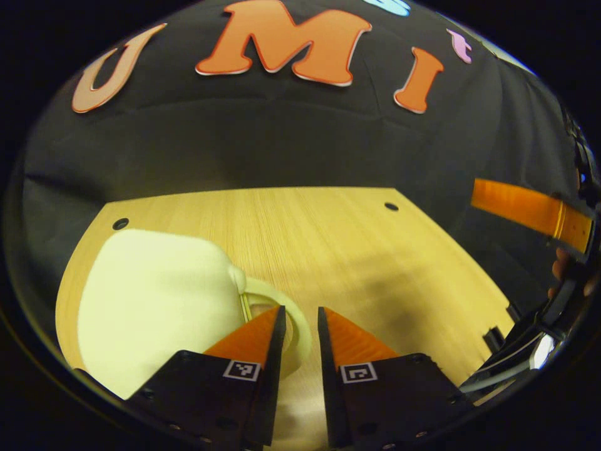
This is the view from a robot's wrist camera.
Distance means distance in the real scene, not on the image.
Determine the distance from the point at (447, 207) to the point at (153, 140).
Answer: 1.162 meters
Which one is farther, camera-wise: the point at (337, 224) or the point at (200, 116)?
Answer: the point at (337, 224)
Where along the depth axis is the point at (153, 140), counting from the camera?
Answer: 0.363 meters
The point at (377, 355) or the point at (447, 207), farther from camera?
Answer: the point at (447, 207)
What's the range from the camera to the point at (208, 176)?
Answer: 0.520 meters
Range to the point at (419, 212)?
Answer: 0.650 meters
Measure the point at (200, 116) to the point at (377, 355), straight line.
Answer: 0.548 meters
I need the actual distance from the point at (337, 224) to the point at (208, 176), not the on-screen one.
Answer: 0.399 meters
